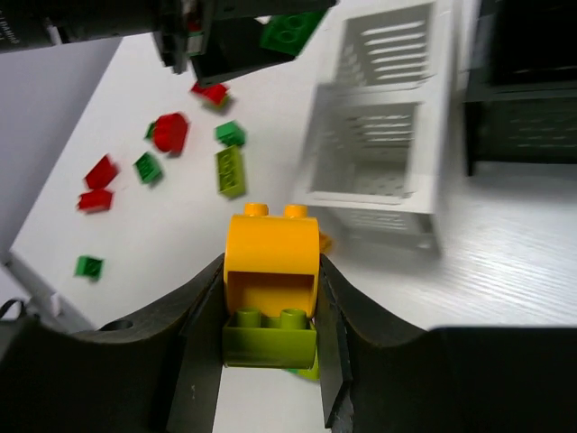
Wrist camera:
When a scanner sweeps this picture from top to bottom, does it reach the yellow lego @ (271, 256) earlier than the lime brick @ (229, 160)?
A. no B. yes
A. no
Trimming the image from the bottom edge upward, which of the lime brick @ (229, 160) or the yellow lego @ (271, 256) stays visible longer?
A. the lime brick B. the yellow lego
A. the lime brick
